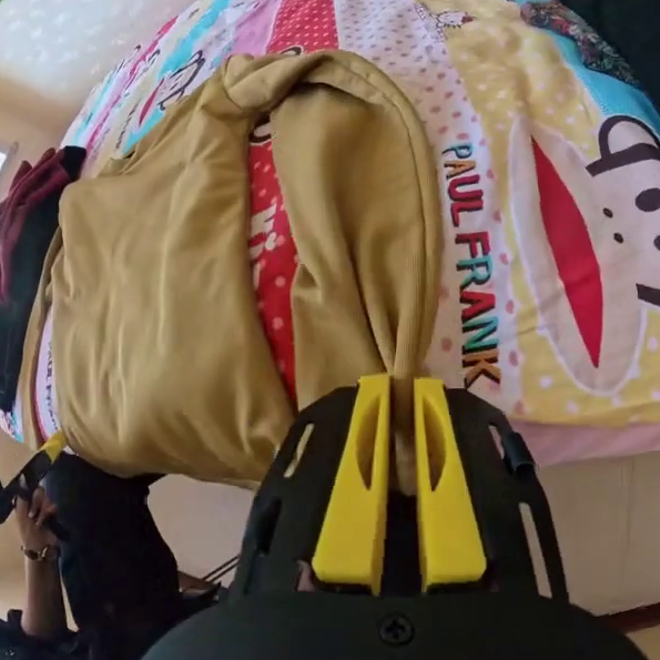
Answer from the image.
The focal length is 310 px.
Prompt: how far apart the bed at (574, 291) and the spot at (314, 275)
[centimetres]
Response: 14.0 centimetres

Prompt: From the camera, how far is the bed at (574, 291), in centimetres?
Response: 12.8 centimetres

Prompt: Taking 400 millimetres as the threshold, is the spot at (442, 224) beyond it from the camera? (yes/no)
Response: no

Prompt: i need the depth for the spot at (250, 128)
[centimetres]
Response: 26.4 centimetres

